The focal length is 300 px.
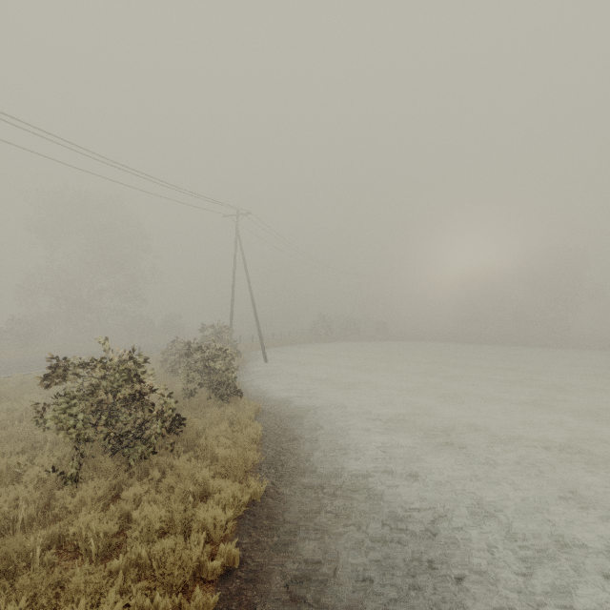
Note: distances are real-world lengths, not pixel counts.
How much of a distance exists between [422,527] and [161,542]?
4505 millimetres

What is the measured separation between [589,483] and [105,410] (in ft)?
38.8

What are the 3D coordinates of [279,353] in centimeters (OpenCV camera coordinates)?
(-250, 477, 3022)

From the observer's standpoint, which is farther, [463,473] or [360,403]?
[360,403]

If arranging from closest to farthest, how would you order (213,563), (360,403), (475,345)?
(213,563)
(360,403)
(475,345)

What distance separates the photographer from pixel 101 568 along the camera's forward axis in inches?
173

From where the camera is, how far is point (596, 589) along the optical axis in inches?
177

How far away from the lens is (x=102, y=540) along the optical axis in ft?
15.5

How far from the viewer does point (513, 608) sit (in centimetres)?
415

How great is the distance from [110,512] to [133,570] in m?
1.38

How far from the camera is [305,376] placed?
64.2 feet

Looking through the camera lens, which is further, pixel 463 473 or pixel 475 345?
pixel 475 345

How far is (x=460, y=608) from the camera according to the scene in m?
4.12

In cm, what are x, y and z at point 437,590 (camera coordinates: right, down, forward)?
(191, 410, 438)

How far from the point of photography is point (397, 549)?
16.8 ft

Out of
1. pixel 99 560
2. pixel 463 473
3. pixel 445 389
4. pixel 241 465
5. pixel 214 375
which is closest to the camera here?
pixel 99 560

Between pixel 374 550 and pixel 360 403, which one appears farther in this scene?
pixel 360 403

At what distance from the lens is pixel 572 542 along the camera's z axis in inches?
215

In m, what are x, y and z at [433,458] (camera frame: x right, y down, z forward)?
(3.56, 4.27, 8.47)

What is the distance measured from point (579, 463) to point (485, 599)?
263 inches
